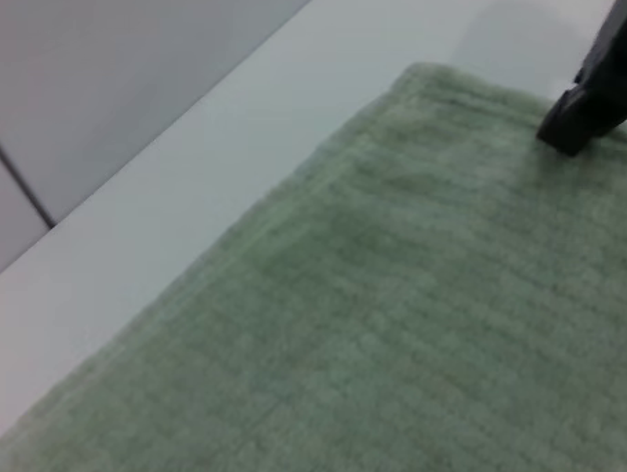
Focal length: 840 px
**What's nearer the camera in this picture, pixel <84, 210> or pixel <360, 366>?**
Pixel <360, 366> is in front.

**Which one is less deep in the scene, pixel <199, 209> or the towel at <403, 385>?**
The towel at <403, 385> is the nearer one.

**quick q: pixel <454, 392> farther from cam than pixel <51, 148>? Reply YES or NO.**
NO

**What depth does the camera see pixel <363, 6> at (metres)?**
I'd estimate 0.492 m.

**I'd like the distance from the camera to pixel <241, 60>. (Unit: metres)**
I'd say 0.485 m.

